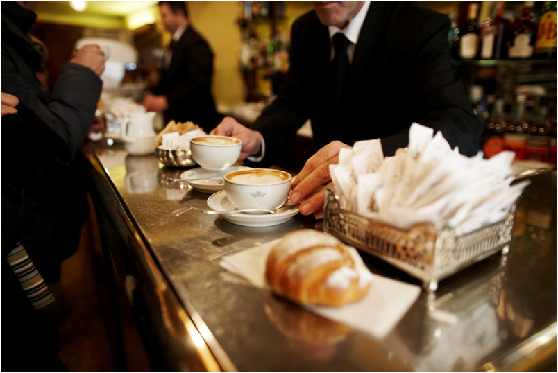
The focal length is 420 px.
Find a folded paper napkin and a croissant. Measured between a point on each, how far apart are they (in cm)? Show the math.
Folded paper napkin: at (350, 314), depth ≈ 42.0 cm
Croissant: at (316, 270), depth ≈ 42.4 cm
Difference across the image ≈ 5.6 cm
Depth difference = 42.4 - 42.0 = 0.4 cm
Total distance = sqrt(difference across the image^2 + depth difference^2) = sqrt(5.6^2 + 0.4^2) = 5.6 cm
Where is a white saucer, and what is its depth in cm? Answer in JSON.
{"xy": [248, 218], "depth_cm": 61.9}
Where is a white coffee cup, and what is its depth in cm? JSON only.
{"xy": [257, 188], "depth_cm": 61.2}
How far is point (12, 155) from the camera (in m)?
0.78
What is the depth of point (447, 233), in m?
0.45
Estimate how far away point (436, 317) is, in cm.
43.9
